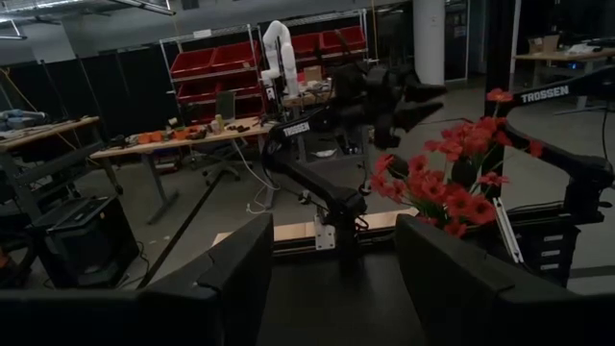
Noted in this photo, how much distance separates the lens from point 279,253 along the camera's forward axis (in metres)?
0.86

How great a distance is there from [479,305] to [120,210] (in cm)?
297.8

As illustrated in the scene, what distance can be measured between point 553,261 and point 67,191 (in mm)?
4404

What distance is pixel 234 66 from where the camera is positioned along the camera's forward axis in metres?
4.03

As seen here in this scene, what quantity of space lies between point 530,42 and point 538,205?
6.54 metres

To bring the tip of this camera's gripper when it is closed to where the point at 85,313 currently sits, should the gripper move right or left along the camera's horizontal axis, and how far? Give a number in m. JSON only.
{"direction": "left", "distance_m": 0.036}

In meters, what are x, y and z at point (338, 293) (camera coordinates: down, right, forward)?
(0.264, 0.066, 0.697)

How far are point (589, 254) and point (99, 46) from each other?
591.5 cm

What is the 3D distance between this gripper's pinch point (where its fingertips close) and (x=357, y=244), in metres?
0.75

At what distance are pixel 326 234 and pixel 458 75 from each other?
20.426 ft

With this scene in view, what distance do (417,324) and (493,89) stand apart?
19.42 inches

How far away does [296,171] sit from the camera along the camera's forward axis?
86.7 centimetres

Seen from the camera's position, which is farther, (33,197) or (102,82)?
(102,82)

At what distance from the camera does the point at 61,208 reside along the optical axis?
8.138 feet

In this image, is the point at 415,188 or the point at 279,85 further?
the point at 279,85

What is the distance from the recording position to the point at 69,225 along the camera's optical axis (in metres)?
2.13

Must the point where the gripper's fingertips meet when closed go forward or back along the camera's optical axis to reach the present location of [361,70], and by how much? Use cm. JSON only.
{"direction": "forward", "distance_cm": 53.0}

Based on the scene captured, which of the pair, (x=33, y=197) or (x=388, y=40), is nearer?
(x=33, y=197)

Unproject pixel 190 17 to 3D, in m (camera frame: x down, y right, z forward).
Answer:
(-2.316, -1.738, 4.515)

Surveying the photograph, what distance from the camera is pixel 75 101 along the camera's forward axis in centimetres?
366.3

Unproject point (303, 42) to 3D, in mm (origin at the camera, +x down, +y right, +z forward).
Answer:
(-1966, -94, 4575)

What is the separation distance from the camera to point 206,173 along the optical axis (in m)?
4.33

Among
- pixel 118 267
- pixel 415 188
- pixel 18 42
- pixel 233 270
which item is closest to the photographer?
pixel 233 270

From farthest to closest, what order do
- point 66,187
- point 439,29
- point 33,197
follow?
1. point 439,29
2. point 66,187
3. point 33,197

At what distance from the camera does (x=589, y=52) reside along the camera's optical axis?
175.02 inches

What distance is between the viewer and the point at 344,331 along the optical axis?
601mm

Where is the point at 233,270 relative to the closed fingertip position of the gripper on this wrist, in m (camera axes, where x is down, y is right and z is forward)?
(0.001, -0.027, -0.043)
